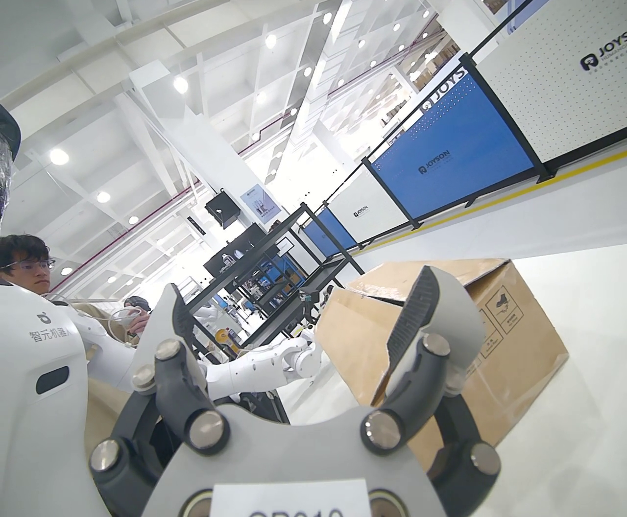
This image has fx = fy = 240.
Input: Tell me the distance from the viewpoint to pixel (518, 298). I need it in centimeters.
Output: 26 cm
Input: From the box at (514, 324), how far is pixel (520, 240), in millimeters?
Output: 1704 mm
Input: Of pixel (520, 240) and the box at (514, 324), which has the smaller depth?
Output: the box at (514, 324)
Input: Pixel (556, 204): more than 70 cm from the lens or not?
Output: yes
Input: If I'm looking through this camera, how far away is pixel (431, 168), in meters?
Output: 2.49 m
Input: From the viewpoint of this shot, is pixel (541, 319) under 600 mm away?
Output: yes
